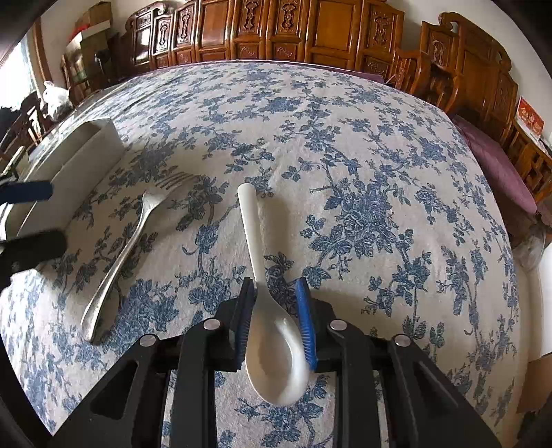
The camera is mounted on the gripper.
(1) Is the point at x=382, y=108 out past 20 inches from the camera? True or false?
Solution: false
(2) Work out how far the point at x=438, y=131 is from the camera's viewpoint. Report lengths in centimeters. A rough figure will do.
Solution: 27 centimeters
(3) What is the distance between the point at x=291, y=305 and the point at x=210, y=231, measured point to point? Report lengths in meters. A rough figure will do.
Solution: 0.08 meters
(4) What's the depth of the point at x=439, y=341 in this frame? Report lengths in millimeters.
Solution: 103 millimeters
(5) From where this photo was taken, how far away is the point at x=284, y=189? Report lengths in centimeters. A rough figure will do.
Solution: 18 centimeters
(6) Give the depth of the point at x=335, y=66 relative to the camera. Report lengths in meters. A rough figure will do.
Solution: 0.82 meters
